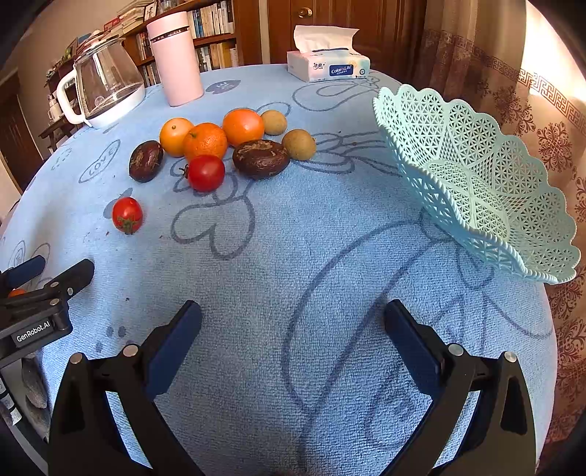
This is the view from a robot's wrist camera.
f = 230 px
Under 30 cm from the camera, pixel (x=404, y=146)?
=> yes
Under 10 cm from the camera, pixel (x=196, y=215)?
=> no
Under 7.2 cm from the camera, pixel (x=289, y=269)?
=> no
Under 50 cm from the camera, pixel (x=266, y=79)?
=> yes
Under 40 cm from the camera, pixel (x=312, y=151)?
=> yes
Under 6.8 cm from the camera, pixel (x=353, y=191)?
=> no
